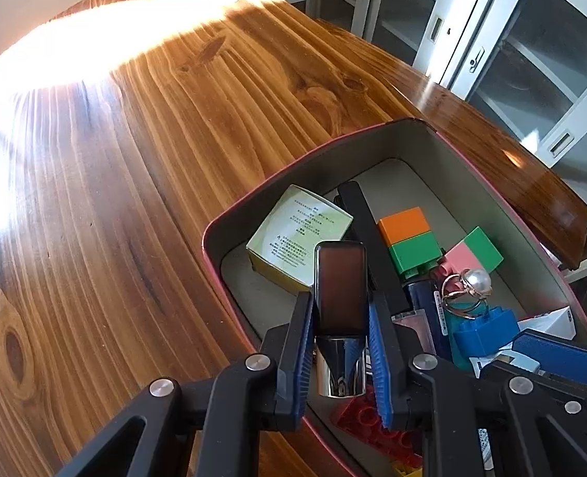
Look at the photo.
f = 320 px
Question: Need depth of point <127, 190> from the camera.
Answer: 0.245 meters

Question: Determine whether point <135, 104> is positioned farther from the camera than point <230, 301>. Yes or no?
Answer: Yes

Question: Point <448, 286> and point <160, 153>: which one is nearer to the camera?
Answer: Point <448, 286>

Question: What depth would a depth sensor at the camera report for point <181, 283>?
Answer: 0.218 meters

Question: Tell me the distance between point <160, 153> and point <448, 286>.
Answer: 0.253 meters

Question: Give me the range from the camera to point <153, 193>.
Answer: 0.244 meters

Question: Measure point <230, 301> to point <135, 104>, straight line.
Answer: 0.248 meters

